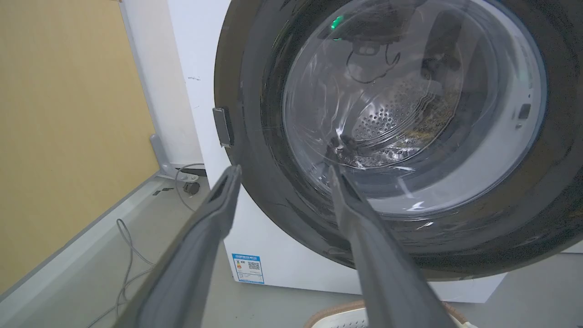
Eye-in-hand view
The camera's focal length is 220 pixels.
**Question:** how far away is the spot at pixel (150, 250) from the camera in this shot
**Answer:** About 72.8 cm.

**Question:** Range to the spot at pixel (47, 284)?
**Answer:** About 61.6 cm.

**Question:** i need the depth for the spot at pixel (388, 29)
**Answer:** About 29.0 cm.

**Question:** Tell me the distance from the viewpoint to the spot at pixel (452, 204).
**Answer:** About 37.4 cm.

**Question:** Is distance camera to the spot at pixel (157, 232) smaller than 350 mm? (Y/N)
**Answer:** N.

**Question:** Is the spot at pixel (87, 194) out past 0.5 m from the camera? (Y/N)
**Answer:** Y.

